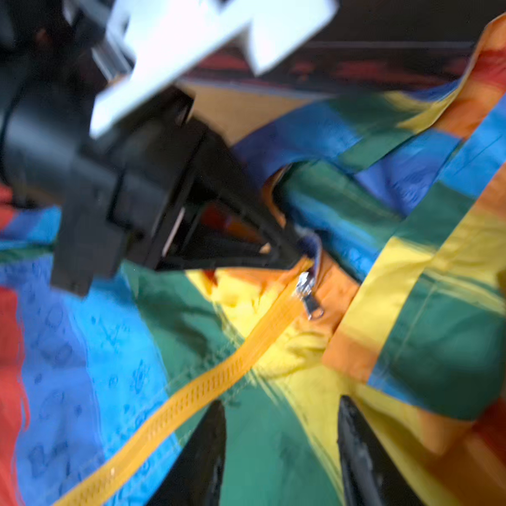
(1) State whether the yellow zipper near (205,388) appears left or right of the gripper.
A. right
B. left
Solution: B.
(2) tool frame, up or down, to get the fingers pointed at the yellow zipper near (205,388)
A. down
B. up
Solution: A.
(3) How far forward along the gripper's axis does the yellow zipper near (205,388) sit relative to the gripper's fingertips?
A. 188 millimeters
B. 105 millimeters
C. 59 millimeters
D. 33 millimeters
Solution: C.
